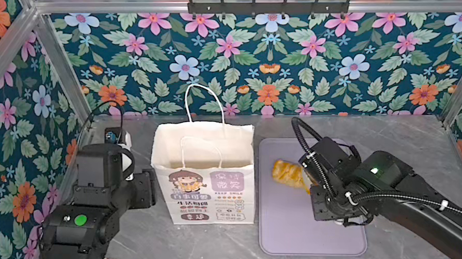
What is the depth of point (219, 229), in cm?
98.2
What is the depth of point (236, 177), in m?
0.815
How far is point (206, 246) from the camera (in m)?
0.958
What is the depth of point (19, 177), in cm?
94.1
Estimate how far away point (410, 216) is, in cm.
50.0
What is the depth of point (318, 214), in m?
0.697
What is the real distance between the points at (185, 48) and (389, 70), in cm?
60.8
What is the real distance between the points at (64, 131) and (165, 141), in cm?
46.5
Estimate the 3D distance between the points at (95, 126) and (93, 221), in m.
0.832
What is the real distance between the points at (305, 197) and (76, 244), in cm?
67.3
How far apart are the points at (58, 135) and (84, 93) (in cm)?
16.5
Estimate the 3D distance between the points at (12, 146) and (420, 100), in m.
1.177
